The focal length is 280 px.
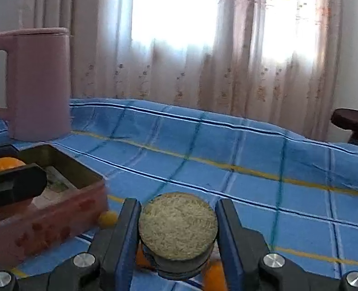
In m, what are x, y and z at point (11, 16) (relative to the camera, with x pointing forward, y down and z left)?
(0.854, -0.483, 0.638)

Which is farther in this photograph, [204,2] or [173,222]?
[204,2]

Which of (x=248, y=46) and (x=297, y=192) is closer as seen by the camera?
(x=297, y=192)

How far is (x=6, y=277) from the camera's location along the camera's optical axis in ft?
0.211

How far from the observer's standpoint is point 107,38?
1.115 metres

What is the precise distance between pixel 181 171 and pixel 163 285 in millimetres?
222

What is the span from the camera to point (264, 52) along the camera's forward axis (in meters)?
1.664

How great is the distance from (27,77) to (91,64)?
0.685 m

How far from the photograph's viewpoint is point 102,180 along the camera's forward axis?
0.944 ft

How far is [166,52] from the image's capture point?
1.325 m

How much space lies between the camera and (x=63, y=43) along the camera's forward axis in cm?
48.3

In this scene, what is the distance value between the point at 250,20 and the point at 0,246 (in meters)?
1.627

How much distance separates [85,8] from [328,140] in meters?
2.216

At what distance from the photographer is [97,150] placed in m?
0.473

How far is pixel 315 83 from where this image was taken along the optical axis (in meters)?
2.056

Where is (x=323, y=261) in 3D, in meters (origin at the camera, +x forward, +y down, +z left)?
(0.244, 0.120, -0.148)

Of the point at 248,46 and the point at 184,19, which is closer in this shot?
the point at 184,19
